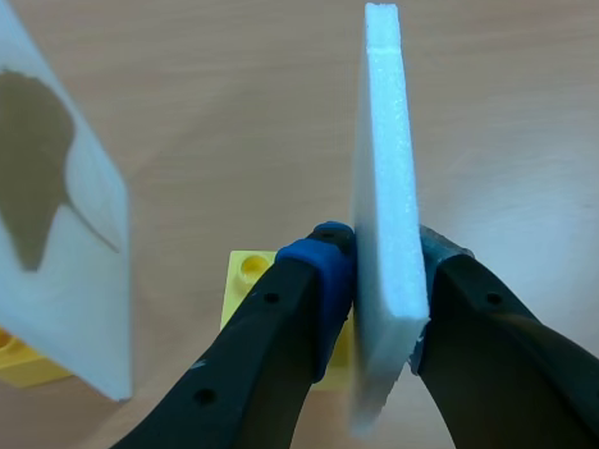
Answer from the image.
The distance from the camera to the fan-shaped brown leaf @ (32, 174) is 13.4 cm.
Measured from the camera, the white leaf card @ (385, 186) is 9.6 cm away.
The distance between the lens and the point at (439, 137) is 21.6 cm.
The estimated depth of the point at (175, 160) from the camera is 22.2 cm.
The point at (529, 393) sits 8.1 cm from the camera.
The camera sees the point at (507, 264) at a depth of 18.1 cm.
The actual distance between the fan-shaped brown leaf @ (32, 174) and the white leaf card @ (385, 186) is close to 9.4 cm.
